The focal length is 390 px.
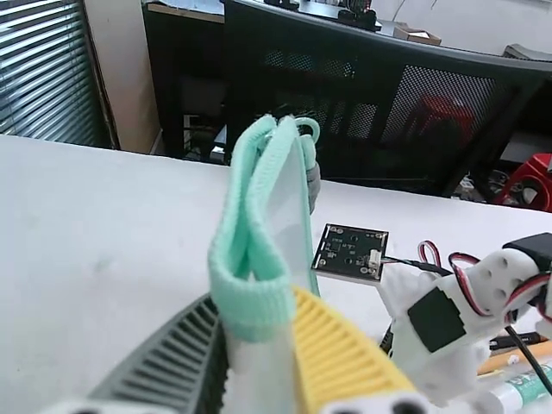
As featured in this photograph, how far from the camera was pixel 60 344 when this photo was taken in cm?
28.6

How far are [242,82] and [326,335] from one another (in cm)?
56.7

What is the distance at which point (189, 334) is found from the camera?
0.123 meters

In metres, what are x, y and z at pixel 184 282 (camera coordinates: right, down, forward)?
(-0.081, 0.068, 0.341)

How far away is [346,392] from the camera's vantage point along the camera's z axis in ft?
0.359

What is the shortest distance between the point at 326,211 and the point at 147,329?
0.798 ft

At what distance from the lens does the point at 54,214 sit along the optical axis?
0.396 m

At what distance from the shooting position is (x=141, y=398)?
0.339 feet

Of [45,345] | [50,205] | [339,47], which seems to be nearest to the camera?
[45,345]

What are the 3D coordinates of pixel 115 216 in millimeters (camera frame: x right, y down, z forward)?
(-166, 12, 401)

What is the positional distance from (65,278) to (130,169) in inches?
6.74

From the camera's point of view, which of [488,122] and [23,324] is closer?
[23,324]

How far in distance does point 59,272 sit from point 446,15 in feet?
6.356

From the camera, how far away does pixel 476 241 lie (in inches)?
17.24

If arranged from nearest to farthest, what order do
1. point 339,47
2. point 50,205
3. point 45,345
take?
point 45,345
point 50,205
point 339,47

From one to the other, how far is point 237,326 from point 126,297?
0.761 feet

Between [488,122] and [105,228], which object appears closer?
[105,228]

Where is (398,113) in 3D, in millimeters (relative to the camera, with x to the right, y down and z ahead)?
(206, -154, 656)

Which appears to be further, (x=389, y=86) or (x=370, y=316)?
(x=389, y=86)

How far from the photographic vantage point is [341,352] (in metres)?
0.122

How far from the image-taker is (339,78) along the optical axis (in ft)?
2.005

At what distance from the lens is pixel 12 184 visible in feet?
1.402

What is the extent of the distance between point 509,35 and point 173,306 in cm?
207.0
